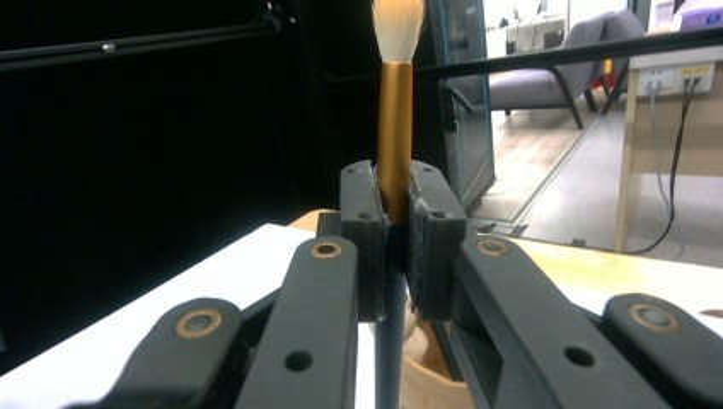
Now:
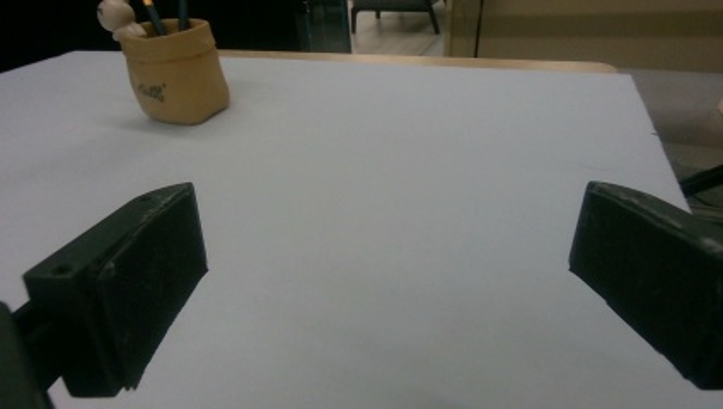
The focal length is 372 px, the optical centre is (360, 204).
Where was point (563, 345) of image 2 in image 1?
out of view
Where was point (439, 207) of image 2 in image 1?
out of view
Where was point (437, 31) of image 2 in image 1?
[580, 126]
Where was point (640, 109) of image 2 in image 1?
out of view
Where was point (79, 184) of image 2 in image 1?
out of view
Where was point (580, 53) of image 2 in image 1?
out of view
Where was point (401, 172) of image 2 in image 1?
out of view
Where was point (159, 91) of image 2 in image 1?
out of view
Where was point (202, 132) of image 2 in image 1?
out of view
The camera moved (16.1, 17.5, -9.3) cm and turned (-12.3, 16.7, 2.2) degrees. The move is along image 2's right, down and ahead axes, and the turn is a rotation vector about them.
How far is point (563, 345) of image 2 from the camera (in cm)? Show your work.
Same point in image 1: out of view, so can't triangulate
Depth ≈ 14.0 cm
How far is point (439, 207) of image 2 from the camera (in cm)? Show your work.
Same point in image 1: out of view, so can't triangulate
Depth ≈ 21.4 cm
